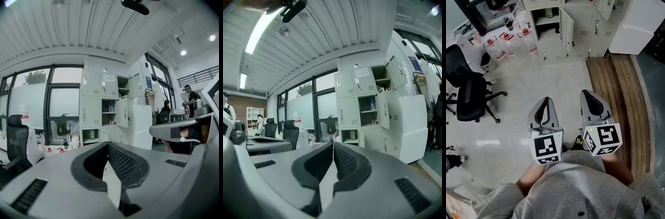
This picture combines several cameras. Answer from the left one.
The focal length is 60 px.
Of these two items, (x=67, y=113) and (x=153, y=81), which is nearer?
(x=67, y=113)

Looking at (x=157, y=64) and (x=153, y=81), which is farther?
(x=157, y=64)

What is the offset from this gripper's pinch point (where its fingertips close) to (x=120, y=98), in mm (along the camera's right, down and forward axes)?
(158, -211, 839)

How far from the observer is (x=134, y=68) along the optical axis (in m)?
1.92

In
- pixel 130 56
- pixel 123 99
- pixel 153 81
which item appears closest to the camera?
pixel 123 99

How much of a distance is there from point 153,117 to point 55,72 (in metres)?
2.93

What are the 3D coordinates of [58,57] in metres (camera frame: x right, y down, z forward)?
(-1.347, -1.403, 1.161)

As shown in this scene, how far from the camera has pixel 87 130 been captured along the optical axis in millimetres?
1058

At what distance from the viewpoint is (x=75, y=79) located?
5.068 ft

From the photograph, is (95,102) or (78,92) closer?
(95,102)

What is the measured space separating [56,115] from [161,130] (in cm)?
184.4

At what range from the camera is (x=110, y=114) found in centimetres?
129.9

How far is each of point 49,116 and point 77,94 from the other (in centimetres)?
92.1

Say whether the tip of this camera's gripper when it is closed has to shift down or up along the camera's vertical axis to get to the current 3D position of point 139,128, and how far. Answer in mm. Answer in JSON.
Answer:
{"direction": "down", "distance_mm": 293}

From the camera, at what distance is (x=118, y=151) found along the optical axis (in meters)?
0.08

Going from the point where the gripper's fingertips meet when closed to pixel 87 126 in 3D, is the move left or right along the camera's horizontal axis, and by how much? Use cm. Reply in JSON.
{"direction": "left", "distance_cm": 31.7}

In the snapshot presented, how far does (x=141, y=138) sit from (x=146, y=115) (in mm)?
454

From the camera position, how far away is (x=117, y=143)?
0.325 feet

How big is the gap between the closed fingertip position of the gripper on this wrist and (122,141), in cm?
106.9

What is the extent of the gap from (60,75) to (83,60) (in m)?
0.77

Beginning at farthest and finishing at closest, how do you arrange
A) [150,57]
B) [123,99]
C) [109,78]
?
[150,57] > [109,78] > [123,99]

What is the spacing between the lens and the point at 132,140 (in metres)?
1.10

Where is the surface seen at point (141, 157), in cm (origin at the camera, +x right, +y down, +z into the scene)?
(3.7, 5.4, 5.9)

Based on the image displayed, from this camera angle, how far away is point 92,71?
37.41 inches

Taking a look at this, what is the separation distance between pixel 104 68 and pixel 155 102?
63.35 inches

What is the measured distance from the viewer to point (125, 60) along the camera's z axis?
172.7 centimetres

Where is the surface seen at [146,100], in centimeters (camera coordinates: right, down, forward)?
(100.8, -23.7, 160.7)
